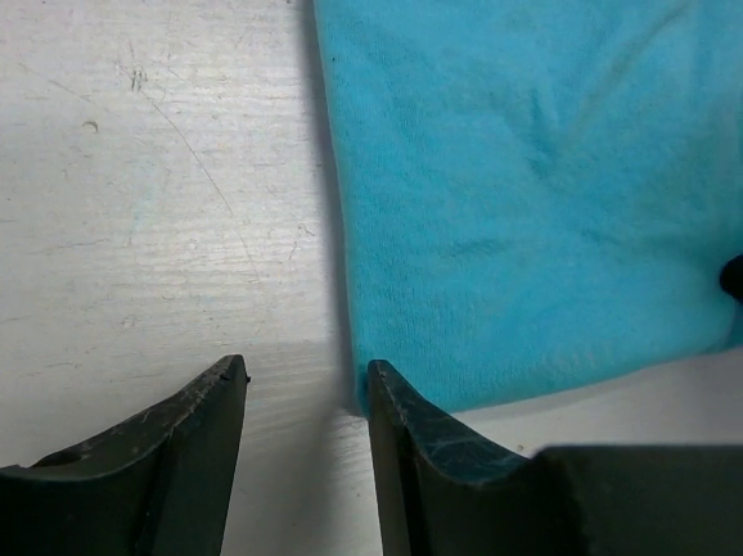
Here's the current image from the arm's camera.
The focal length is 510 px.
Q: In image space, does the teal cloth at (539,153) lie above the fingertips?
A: Yes.
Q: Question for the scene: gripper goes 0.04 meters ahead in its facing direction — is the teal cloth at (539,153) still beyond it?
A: Yes.
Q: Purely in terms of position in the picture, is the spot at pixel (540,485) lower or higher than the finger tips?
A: Lower.
